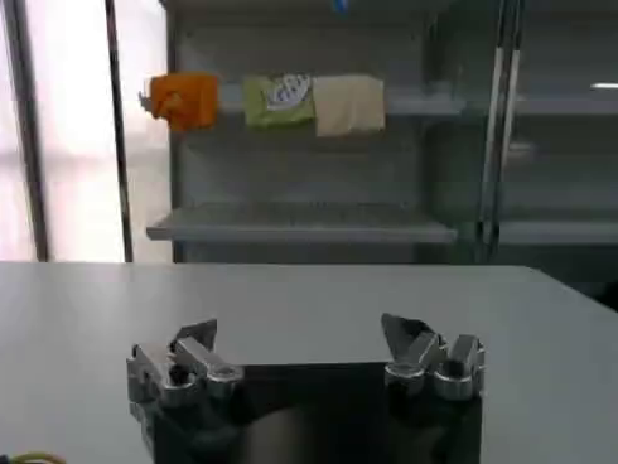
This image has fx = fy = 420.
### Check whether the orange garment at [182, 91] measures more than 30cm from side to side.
No

